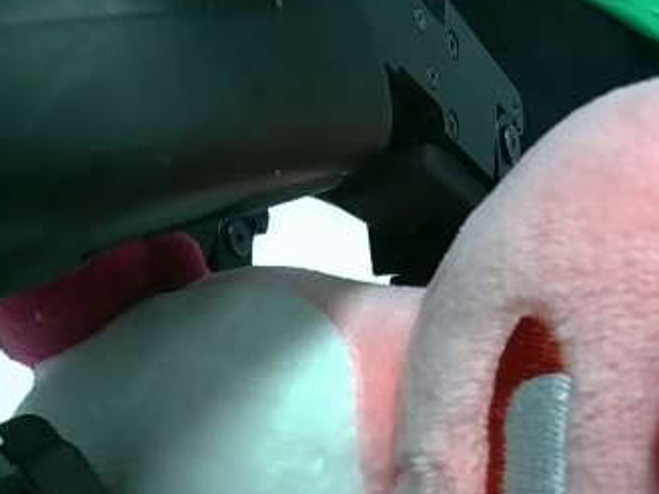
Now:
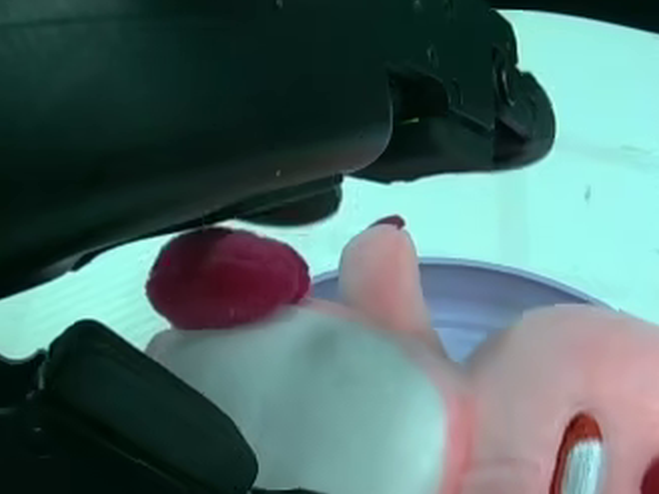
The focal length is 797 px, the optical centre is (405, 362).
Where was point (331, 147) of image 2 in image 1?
on the gripper
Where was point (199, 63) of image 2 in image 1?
on the gripper
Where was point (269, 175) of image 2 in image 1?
on the gripper
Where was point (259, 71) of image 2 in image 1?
on the gripper
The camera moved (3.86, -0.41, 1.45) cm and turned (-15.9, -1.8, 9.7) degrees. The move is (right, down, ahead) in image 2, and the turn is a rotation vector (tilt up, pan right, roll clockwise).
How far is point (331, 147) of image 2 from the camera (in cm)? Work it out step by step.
In image 1: it moves with the camera, so can't triangulate
Estimated depth ≈ 8.3 cm
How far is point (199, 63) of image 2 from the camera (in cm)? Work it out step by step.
In image 1: it moves with the camera, so can't triangulate
Estimated depth ≈ 6.8 cm
